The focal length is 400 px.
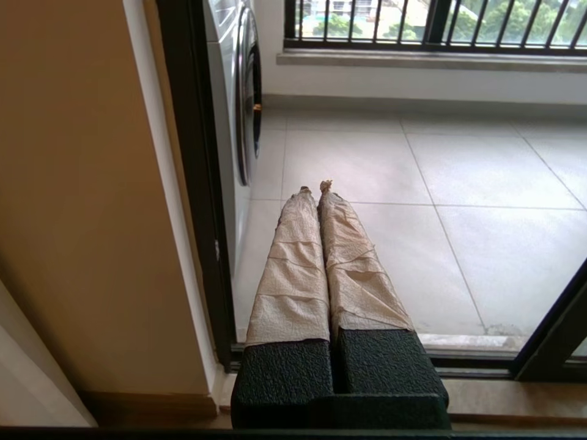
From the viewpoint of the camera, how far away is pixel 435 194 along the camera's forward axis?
1626mm

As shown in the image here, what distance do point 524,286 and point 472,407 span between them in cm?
52.5

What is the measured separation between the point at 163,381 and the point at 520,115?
214.8cm

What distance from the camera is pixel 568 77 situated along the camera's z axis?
6.547 ft

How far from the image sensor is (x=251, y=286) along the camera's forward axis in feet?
4.09

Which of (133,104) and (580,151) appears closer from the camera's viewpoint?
(133,104)

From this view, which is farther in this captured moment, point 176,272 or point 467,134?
point 467,134

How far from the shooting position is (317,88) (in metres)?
2.09

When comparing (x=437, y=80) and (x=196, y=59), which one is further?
(x=437, y=80)

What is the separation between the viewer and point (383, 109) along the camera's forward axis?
214.5 centimetres

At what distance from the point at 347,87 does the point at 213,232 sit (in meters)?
1.62

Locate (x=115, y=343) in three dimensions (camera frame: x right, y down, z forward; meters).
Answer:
(-0.343, 0.238, 0.744)

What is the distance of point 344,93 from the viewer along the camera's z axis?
2103mm

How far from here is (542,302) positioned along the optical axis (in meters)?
1.23

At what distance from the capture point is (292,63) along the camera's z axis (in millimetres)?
2003

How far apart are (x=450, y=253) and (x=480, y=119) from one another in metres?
1.01

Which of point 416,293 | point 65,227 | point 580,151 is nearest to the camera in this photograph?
point 65,227

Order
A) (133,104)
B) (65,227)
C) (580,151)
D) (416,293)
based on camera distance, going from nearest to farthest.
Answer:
1. (133,104)
2. (65,227)
3. (416,293)
4. (580,151)

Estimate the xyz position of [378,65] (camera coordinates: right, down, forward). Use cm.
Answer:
(42.4, -77.3, 199.1)

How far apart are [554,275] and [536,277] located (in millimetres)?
61

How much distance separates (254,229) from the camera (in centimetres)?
145.2

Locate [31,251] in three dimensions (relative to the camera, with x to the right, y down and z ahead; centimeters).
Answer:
(-40.1, 4.8, 58.9)

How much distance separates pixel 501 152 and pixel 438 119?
361mm
